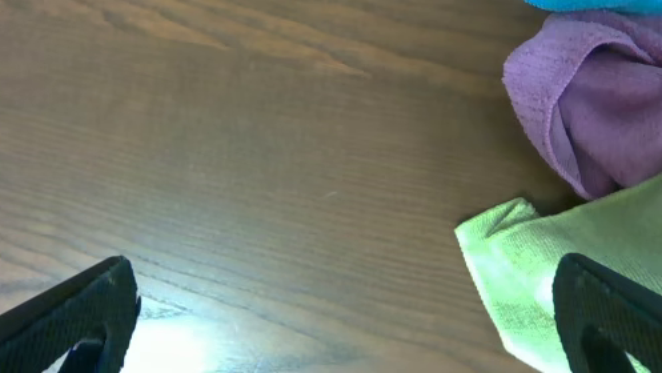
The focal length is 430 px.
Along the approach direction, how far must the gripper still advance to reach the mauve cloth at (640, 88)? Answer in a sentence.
To be level with the mauve cloth at (640, 88), the gripper must still advance 16.9 centimeters.
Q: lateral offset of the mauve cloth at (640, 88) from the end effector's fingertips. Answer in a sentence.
Seen from the wrist camera, the mauve cloth at (640, 88) is offset from the fingertips by 17.6 centimeters right.
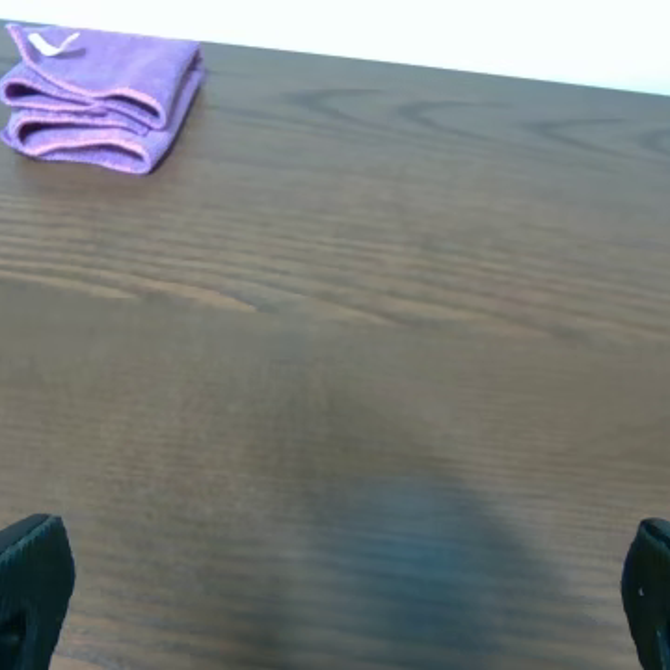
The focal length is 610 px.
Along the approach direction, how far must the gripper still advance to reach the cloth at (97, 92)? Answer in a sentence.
To be level with the cloth at (97, 92), the gripper must still advance 34.2 centimeters.
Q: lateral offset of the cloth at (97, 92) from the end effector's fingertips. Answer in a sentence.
Seen from the wrist camera, the cloth at (97, 92) is offset from the fingertips by 15.7 centimeters left.
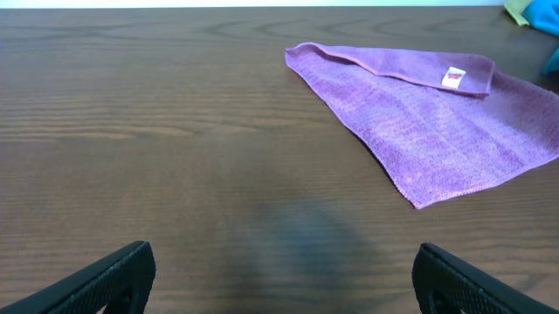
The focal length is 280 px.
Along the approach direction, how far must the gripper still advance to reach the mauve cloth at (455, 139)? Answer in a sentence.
To be level with the mauve cloth at (455, 139), the gripper must still advance 22.8 centimeters.
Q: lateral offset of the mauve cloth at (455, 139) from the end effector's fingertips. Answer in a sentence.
Seen from the wrist camera, the mauve cloth at (455, 139) is offset from the fingertips by 19.8 centimeters right.
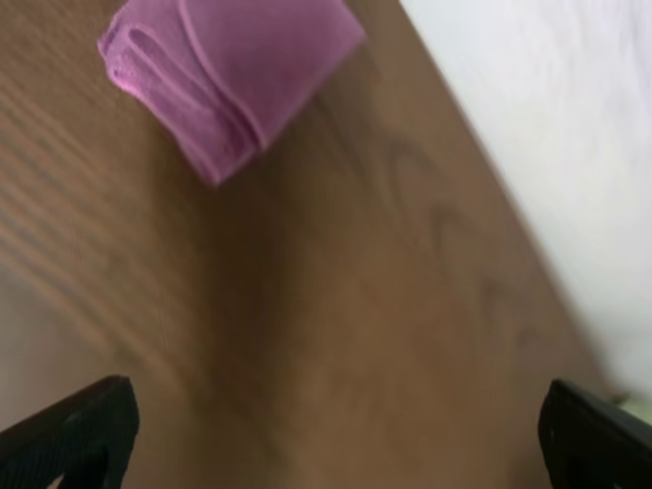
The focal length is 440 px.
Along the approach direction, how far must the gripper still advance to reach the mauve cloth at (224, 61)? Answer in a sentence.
To be level with the mauve cloth at (224, 61), the gripper must still advance 19.8 centimeters.
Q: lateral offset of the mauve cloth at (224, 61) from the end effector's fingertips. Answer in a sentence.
Seen from the wrist camera, the mauve cloth at (224, 61) is offset from the fingertips by 6.2 centimeters left.
